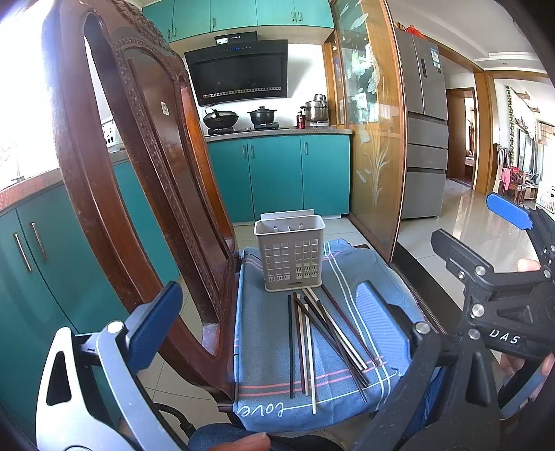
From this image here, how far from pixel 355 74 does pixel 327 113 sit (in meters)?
0.584

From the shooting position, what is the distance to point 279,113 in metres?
1.886

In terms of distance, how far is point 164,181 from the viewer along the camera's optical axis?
234 millimetres

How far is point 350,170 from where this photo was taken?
168.3 cm

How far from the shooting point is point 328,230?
164.5 centimetres

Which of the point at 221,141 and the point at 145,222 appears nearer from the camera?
the point at 145,222

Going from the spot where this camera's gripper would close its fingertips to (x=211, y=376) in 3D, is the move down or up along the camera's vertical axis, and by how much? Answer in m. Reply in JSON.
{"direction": "down", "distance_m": 0.141}

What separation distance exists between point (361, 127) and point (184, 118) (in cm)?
141.7

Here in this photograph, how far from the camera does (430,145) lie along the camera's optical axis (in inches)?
53.81

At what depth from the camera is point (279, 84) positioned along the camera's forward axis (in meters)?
1.687

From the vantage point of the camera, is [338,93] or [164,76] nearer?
[164,76]

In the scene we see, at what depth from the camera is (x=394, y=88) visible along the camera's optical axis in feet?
2.709

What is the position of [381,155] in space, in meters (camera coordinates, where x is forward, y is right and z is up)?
(1.145, 0.713, 0.421)

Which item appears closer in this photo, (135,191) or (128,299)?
(128,299)

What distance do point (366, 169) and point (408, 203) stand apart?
60.1 centimetres

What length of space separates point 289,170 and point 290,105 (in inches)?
30.33

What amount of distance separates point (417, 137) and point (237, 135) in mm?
1496

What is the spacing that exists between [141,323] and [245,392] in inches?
10.65

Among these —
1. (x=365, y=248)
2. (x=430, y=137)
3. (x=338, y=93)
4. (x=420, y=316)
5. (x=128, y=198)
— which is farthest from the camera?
(x=338, y=93)

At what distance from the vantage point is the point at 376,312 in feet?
0.280

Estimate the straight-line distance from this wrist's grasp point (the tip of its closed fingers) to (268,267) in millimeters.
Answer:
322

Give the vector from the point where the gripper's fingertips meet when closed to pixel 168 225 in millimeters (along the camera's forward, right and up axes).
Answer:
(112, -121, 32)

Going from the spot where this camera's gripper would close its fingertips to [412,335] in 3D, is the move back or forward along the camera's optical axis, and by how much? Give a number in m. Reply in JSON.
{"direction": "back", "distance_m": 0.070}

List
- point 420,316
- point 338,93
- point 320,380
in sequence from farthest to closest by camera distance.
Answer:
1. point 338,93
2. point 420,316
3. point 320,380

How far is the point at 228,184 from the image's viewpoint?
1.687 meters

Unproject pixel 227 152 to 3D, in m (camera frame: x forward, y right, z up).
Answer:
(1.582, -0.316, 0.549)

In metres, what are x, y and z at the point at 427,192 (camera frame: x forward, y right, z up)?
(1.531, 1.460, 0.277)
